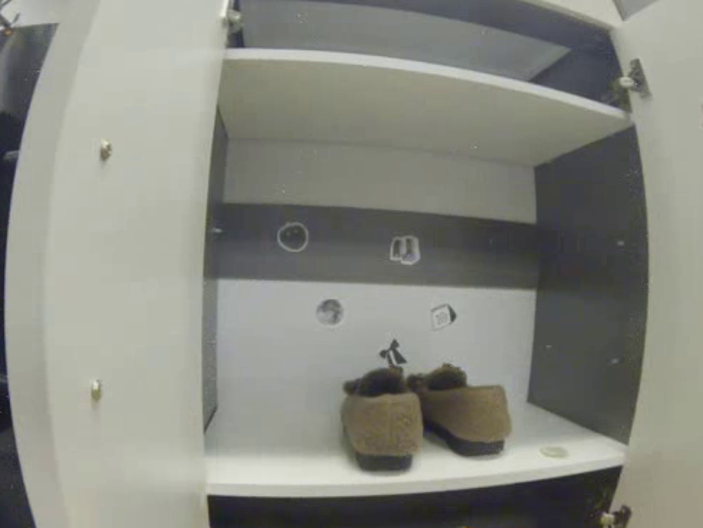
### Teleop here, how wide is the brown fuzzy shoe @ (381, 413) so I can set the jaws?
8.1 cm.

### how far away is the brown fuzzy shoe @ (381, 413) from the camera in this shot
43.5 cm.

